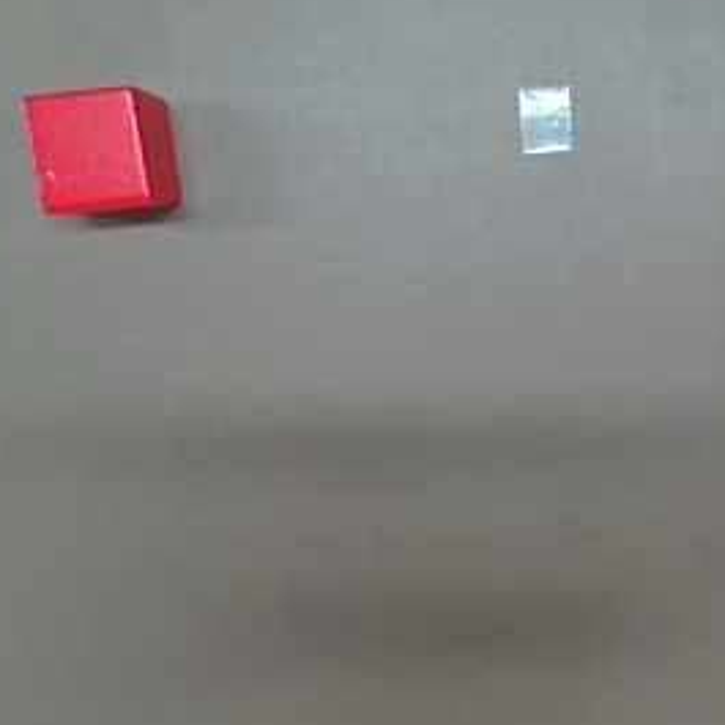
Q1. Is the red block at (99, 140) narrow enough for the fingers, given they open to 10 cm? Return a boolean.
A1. true

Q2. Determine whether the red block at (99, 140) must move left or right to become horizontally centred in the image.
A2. right

